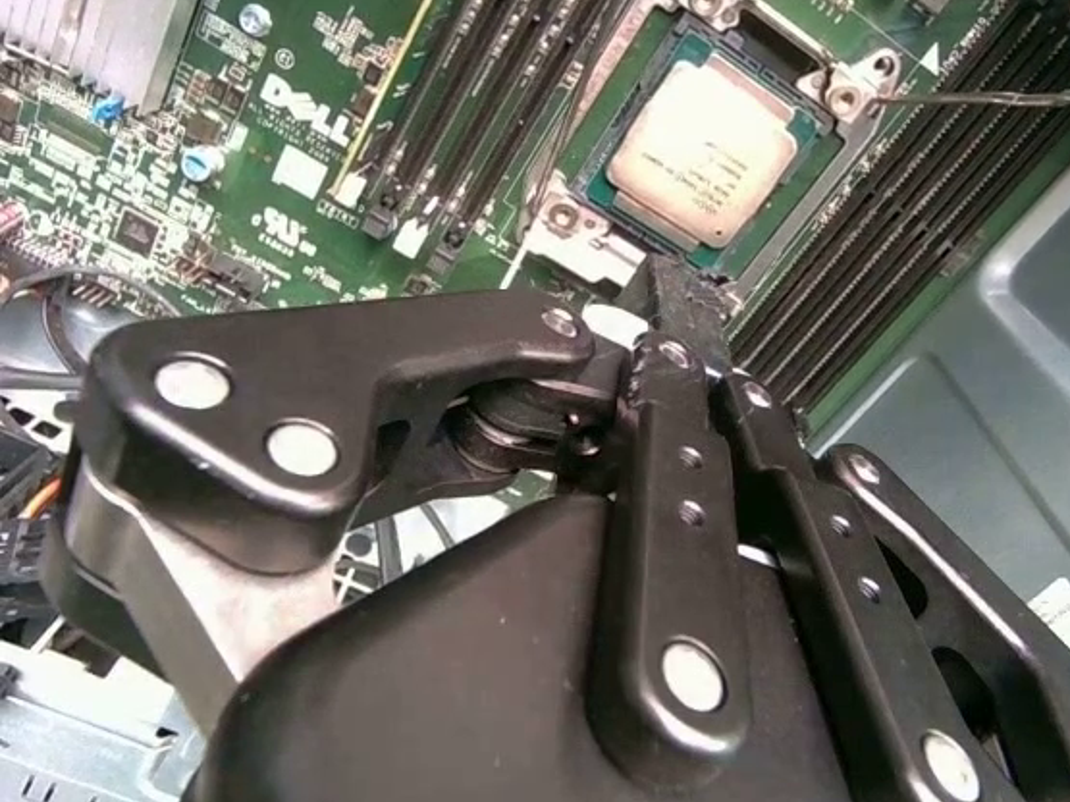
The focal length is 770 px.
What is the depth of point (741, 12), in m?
0.199
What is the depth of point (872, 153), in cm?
21.6
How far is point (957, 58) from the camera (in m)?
0.204
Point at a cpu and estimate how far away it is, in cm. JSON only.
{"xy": [710, 149], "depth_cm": 20.9}
